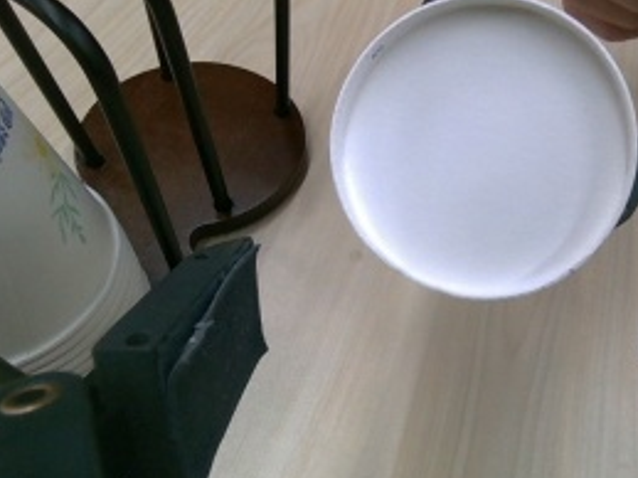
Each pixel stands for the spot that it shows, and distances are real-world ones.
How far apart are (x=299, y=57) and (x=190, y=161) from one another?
104 mm

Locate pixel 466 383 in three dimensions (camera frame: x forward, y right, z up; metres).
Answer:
(0.216, 0.061, -0.060)

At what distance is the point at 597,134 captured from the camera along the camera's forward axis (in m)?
0.084

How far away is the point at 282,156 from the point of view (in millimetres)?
267

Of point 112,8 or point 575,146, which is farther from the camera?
point 112,8

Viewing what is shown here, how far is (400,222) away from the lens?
100mm

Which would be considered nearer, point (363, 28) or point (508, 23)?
point (508, 23)

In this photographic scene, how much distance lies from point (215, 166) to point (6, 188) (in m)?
0.095

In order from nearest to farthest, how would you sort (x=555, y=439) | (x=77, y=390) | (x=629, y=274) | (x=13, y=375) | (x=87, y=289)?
(x=77, y=390), (x=13, y=375), (x=87, y=289), (x=555, y=439), (x=629, y=274)

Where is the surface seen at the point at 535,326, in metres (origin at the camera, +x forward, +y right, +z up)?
(0.228, 0.097, -0.039)

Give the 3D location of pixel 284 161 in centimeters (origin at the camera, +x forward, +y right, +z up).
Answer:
(26.6, -1.6, 3.8)

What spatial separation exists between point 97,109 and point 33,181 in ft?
0.493

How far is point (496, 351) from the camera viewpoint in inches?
8.77

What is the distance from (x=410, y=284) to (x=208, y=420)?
173 millimetres

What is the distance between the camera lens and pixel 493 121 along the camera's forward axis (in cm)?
9.0

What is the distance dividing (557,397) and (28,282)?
19.2 cm

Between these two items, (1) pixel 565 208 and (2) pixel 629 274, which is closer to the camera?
(1) pixel 565 208

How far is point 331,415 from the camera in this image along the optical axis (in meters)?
0.210

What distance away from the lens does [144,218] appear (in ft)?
0.808

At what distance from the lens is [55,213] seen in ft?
0.499

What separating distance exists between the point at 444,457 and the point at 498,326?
0.062m

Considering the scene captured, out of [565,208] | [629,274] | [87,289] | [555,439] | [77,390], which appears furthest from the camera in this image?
[629,274]

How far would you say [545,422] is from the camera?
0.677 feet
